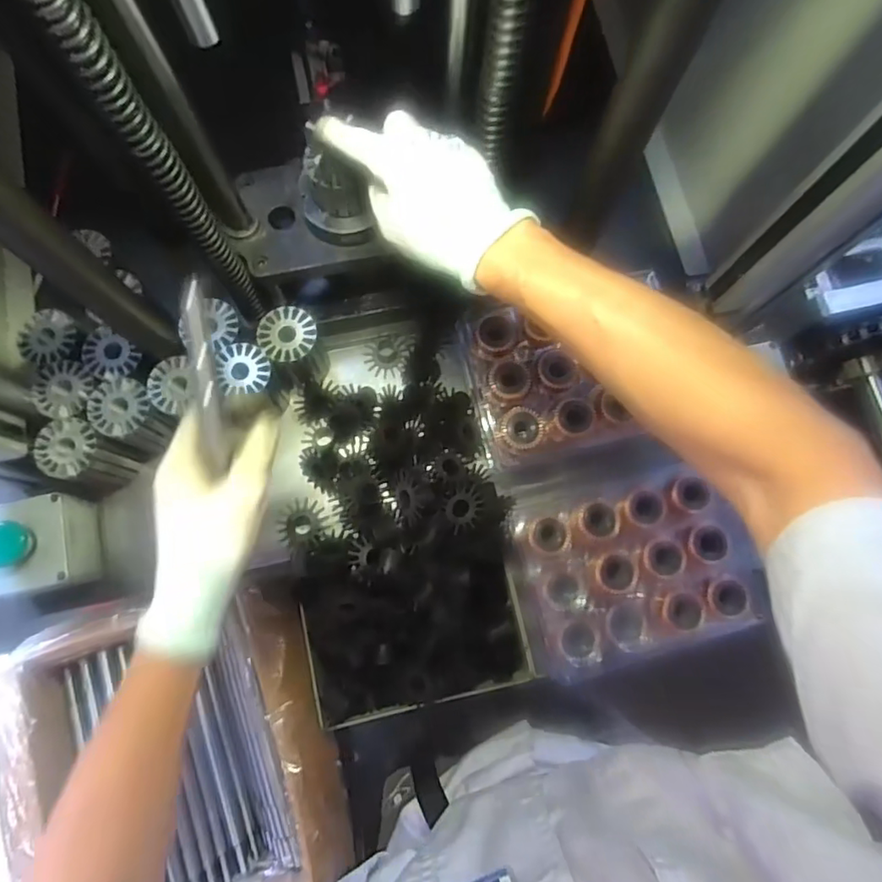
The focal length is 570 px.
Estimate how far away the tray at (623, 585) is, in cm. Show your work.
Edge pixels: (514, 595), (749, 539)
True span ≈ 22.1 cm
Apparent span = √((749 − 514)² + (595 − 539)²) = 242 px
Distance = focal length × true span / apparent span = 570 × 22.1 / 242 = 52.1 cm
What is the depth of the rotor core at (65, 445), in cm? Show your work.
Edge pixels: (32, 449), (97, 449)
True span ≈ 5.7 cm
Apparent span = 97 − 32 = 65 px
Distance = focal length × true span / apparent span = 570 × 5.7 / 65 = 50.0 cm
